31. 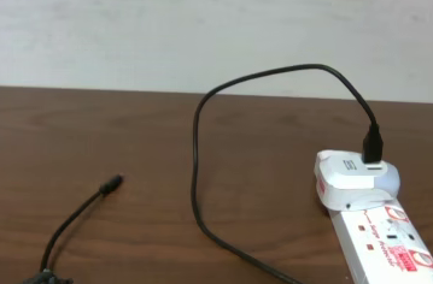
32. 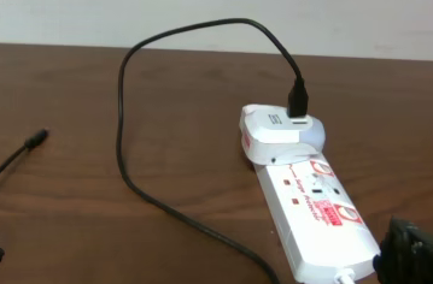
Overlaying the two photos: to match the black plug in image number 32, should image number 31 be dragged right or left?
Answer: left
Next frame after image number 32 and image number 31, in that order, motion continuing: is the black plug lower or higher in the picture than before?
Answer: lower
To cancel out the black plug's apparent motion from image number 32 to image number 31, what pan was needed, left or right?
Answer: right
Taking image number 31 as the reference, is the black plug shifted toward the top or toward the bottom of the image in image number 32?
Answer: toward the top
